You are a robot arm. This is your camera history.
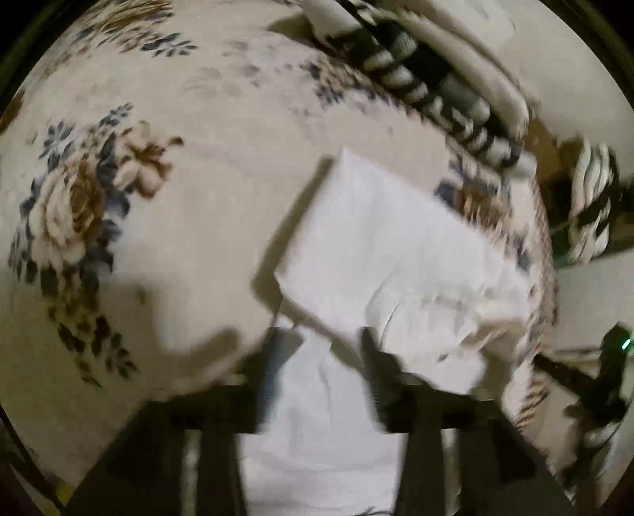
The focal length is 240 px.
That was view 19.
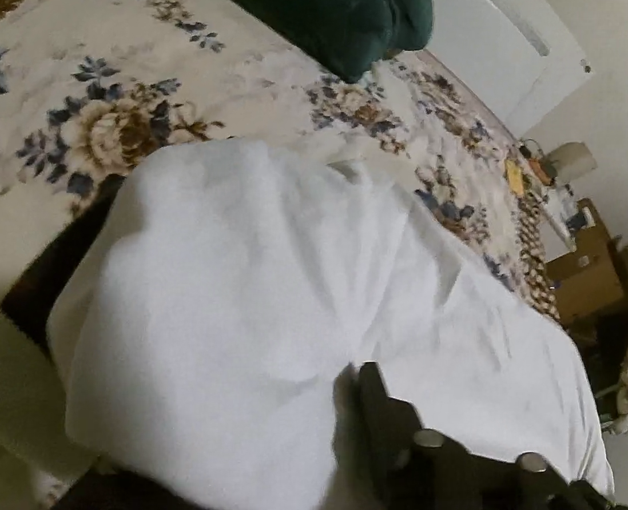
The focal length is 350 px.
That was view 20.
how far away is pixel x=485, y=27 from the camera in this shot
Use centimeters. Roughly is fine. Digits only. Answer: 89
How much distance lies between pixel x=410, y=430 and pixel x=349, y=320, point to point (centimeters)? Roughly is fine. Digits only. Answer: 6
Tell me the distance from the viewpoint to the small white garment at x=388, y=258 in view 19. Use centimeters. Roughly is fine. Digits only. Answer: 21
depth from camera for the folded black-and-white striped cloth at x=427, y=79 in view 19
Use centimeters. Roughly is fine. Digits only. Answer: 24
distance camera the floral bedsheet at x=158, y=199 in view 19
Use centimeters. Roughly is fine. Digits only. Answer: 15
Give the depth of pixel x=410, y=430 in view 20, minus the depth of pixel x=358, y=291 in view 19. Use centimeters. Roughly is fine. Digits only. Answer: -11
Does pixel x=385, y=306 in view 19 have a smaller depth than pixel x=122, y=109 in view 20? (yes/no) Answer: Yes.
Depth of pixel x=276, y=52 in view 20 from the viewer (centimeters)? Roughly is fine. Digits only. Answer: 48
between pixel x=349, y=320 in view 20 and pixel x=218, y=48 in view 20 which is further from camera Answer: pixel x=218, y=48 in view 20
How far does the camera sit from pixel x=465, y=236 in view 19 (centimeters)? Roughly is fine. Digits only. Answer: 25
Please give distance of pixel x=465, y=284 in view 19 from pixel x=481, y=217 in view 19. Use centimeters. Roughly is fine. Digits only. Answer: 12
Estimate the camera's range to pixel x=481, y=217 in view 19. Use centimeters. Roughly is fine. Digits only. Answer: 29
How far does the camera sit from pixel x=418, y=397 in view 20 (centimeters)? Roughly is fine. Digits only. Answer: 14
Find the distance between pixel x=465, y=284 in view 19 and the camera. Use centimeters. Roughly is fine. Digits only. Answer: 24
